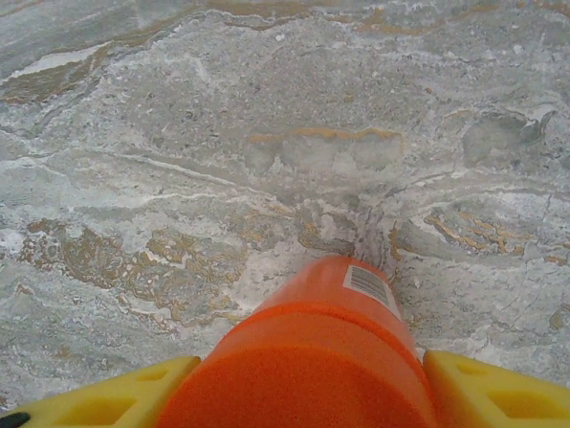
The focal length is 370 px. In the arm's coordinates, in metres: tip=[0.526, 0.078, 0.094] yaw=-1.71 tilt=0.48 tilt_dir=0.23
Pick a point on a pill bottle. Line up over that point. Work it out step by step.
Pill bottle: pixel (320, 305)
Going straight down, the gripper lands at: (311, 371)
Offset right in the picture ~ 0.005 m
Offset up in the picture ~ 0.020 m
Picture right, in the arm's axes = (cos(yaw), sin(yaw)) = (cos(-1.71), sin(-1.71)) = (-0.139, -0.990)
Picture up, in the arm's axes = (-sin(yaw), cos(yaw)) = (0.990, -0.139)
Move = offset right * picture right + offset up * picture up = 0.005 * (-0.139, -0.990) + 0.020 * (0.990, -0.139) = (0.019, -0.008) m
New position = tip + move = (0.526, 0.078) + (0.019, -0.008) = (0.545, 0.070) m
Distance to move = sqrt(0.019**2 + (-0.008)**2) = 0.021 m
Lined up before the move (within 0.02 m)? 0.021 >= 0.02, so no
